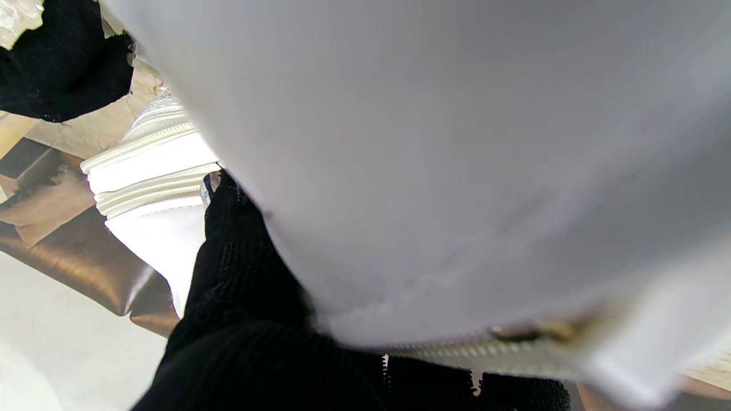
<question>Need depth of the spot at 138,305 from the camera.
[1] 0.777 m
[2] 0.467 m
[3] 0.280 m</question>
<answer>[2] 0.467 m</answer>
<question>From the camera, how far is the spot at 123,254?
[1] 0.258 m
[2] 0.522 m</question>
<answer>[2] 0.522 m</answer>
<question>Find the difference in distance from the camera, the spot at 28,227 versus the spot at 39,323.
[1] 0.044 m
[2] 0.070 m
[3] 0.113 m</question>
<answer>[3] 0.113 m</answer>
